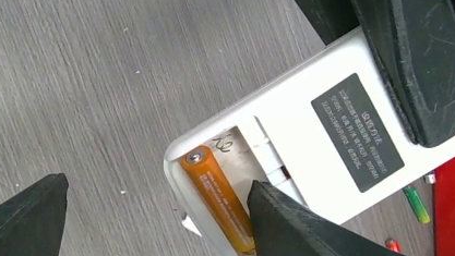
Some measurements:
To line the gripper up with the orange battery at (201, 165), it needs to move 0.014 meters right.
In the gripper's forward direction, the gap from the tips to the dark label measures 0.008 meters.
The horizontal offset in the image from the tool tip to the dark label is 0.059 meters right.
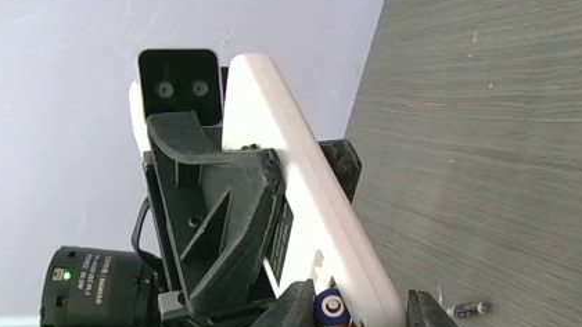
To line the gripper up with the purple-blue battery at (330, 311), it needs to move 0.006 meters left.
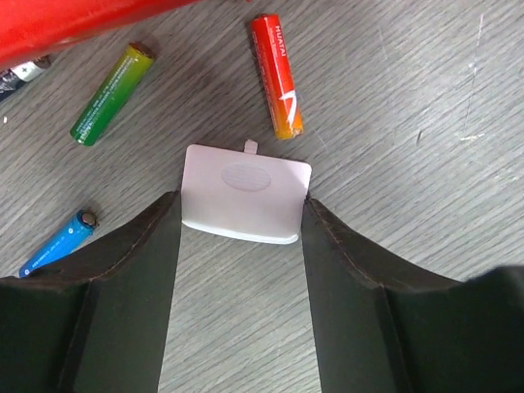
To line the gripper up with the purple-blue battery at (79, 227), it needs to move 0.065 meters left.
